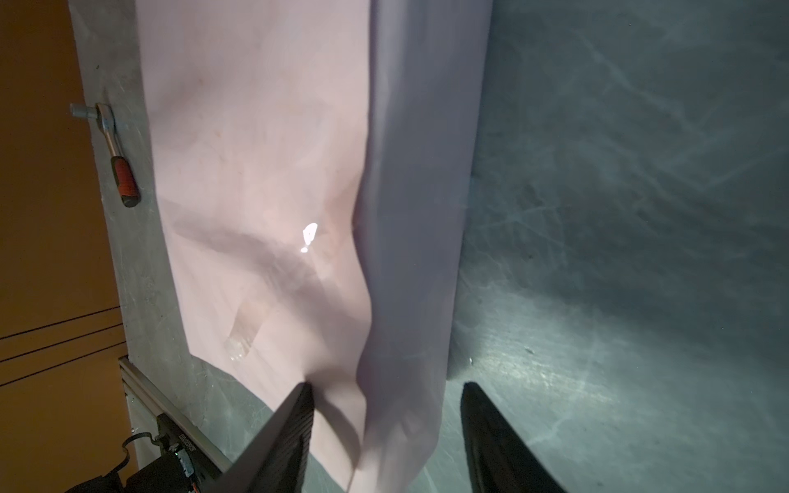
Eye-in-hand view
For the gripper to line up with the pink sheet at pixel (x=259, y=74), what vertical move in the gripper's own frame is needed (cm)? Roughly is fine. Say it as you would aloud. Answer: Up nine centimetres.
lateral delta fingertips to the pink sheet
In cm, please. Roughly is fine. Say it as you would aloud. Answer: Left three centimetres.
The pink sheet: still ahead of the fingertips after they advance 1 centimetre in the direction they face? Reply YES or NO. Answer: YES.
